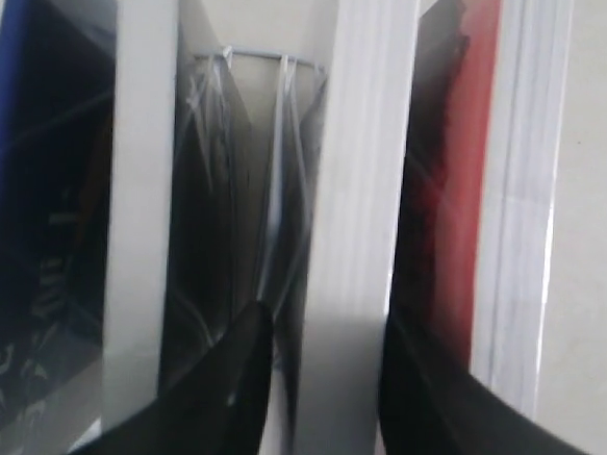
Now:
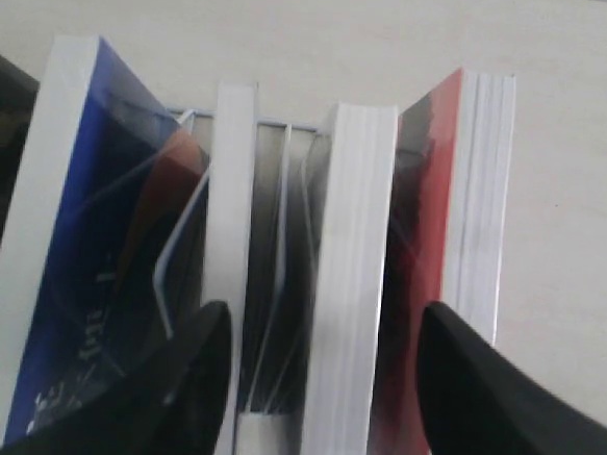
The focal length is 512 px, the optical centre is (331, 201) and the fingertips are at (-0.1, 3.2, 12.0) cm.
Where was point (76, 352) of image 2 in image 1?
[29, 309]
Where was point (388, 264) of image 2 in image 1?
[404, 205]
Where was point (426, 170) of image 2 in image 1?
[456, 76]
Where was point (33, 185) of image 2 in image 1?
out of view
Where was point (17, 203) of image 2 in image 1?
out of view
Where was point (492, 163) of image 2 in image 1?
[546, 64]
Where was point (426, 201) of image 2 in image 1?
[456, 117]
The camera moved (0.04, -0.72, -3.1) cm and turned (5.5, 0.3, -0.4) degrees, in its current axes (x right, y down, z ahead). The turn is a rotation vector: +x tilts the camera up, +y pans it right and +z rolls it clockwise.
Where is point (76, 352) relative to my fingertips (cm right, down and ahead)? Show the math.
In image 1: (29, 309)
Lens distortion: small
With the camera's turn undone = (29, 309) rotated by (-5.5, -0.3, 0.4) degrees = (17, 360)
Shift in x = 17 - 76 = -59 px
Pixels from centre = 17 - 331 = -314 px
Depth = (focal length * move right - pixels from centre * move ahead) / shift = (512 * 0.04 - (-314) * (-3.1)) / (-59) = (20.48 - 973.4) / (-59) = -952.92 / (-59) = 16.2 cm
Right of the camera = (x - centre x) * depth / focal length = (76 - 331) * 16.2 / 512 = -8.1 cm
Down from the camera = (y - centre y) * depth / focal length = (352 - 201) * 16.2 / 512 = 4.8 cm
From the fingertips = (right, down, depth) - fingertips = (-8.1, 4.8, 16.2) - (-0.1, 3.2, 12.0) = (-8.0, 1.6, 4.2) cm
Between the fingers? no
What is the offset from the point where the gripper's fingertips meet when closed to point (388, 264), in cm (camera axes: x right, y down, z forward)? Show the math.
In image 1: (404, 205)
Lens distortion: small
With the camera's turn undone = (404, 205) rotated by (-5.5, -0.3, 0.4) degrees = (401, 255)
Shift in x = 401 - 388 = 13 px
Pixels from centre = 401 - 331 = 70 px
Depth = (focal length * move right - pixels from centre * move ahead) / shift = (512 * 0.04 - 70 * (-3.1)) / 13 = (20.48 - (-217)) / 13 = 237.48 / 13 = 18.3 cm
Right of the camera = (x - centre x) * depth / focal length = (388 - 331) * 18.3 / 512 = 2.0 cm
Down from the camera = (y - centre y) * depth / focal length = (264 - 201) * 18.3 / 512 = 2.3 cm
From the fingertips = (right, down, depth) - fingertips = (2.0, 2.3, 18.3) - (-0.1, 3.2, 12.0) = (2.1, -0.9, 6.3) cm
Between the fingers? no
